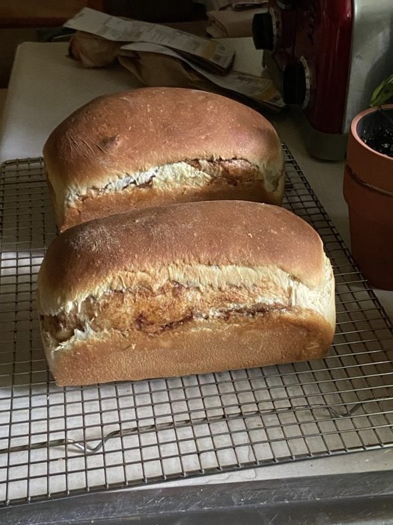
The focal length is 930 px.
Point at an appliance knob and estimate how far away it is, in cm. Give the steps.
Pixel: (294, 83)
Opposite edges: (294, 103), (295, 63)
Apparent span = √((295 - 294)² + (103 - 63)²) = 40 px
Actual span ≈ 4.1 cm
Depth = focal length · actual span / apparent span = 930 · 4.1 / 40 = 95.3 cm
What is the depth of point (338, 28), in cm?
87.0
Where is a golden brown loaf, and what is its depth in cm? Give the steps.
Pixel: (185, 293)
Opposite edges: (39, 307), (333, 279)
Apparent span = √((333 - 39)² + (307 - 279)²) = 295 px
Actual span ≈ 22.2 cm
Depth = focal length · actual span / apparent span = 930 · 22.2 / 295 = 70.0 cm
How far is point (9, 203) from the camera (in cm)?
90.3
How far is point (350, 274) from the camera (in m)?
0.80
